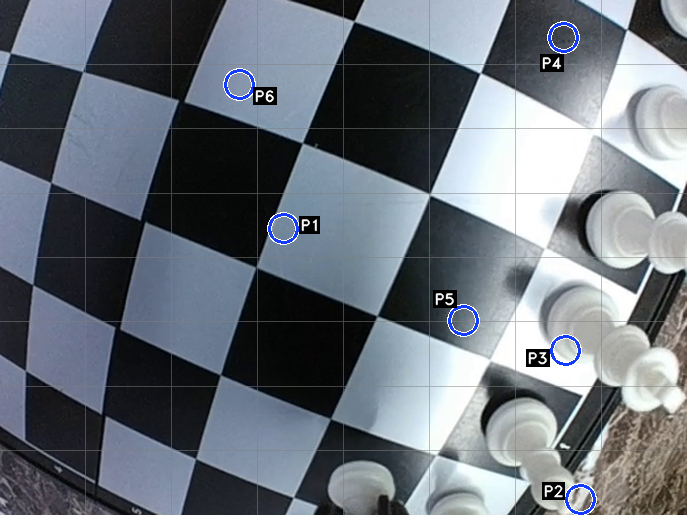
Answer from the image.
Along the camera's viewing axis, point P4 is 9 centimeters out.
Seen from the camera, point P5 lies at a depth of 11 centimeters.
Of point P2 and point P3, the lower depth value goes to point P3.
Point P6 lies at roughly 10 centimeters from the camera.
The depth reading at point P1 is 11 centimeters.
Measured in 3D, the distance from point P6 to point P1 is 4 centimeters.
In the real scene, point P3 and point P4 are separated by 8 centimeters, point to point.
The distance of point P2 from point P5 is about 10 centimeters.
